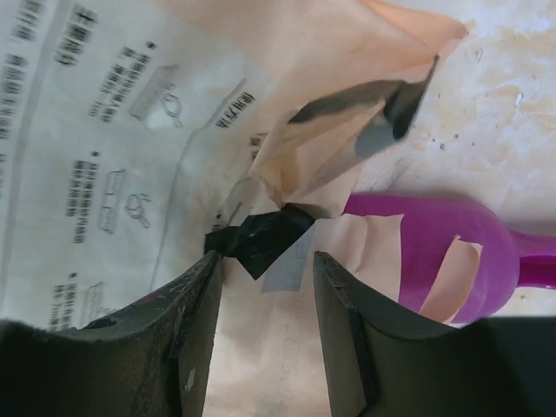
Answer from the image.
1. Depth to the surface at (479, 208), please.
About 161 millimetres
2. Which one's further back, the surface at (498, 190) or the surface at (176, 373)?
The surface at (498, 190)
3. What's the camera's distance to the surface at (491, 376)?
About 35 millimetres
4. In this picture, how far from the camera is the surface at (473, 255)?
About 138 millimetres
